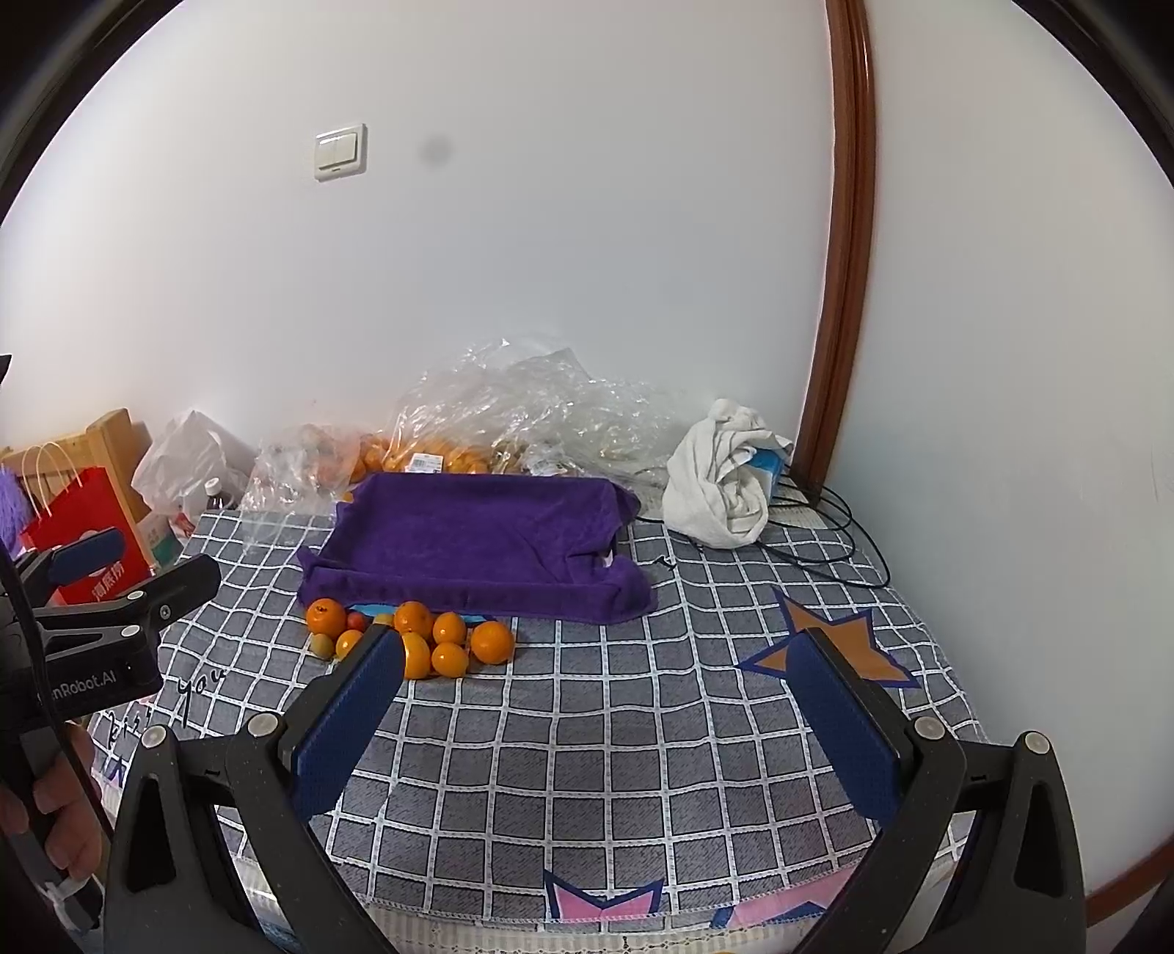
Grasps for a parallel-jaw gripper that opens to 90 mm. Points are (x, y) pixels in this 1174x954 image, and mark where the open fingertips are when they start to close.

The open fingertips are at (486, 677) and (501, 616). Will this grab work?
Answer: Yes

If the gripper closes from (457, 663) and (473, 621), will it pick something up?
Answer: No

